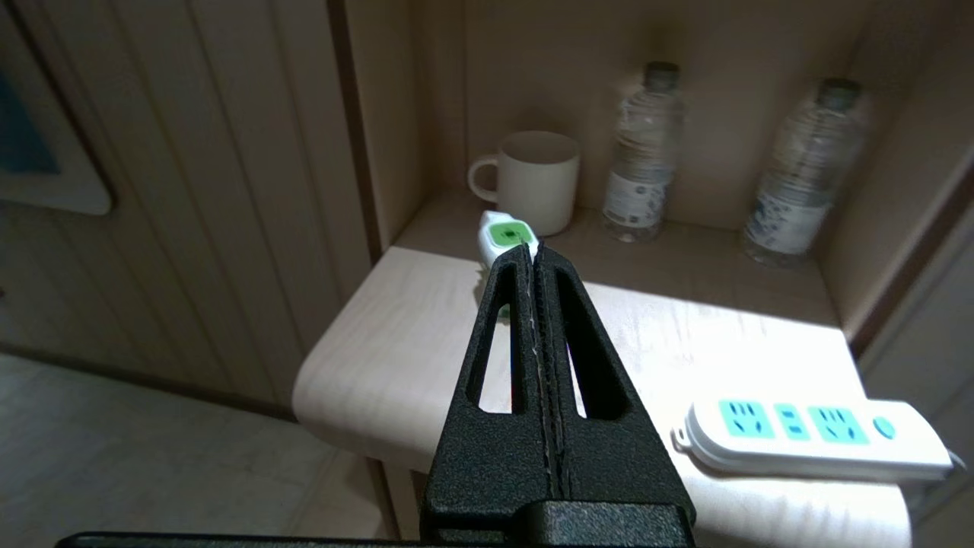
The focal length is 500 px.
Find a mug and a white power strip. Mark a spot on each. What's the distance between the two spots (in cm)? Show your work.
Mug: at (536, 158), depth ≈ 52.7 cm
White power strip: at (861, 438), depth ≈ 31.2 cm
Offset in the image plane ≈ 29.8 cm
Depth offset = 52.7 - 31.2 = 21.5 cm
Distance = sqrt(offset in the image plane^2 + depth offset^2) = sqrt(29.8^2 + 21.5^2) = 36.7 cm
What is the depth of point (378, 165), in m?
0.461
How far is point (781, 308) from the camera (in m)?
0.446
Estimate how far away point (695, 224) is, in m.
0.548
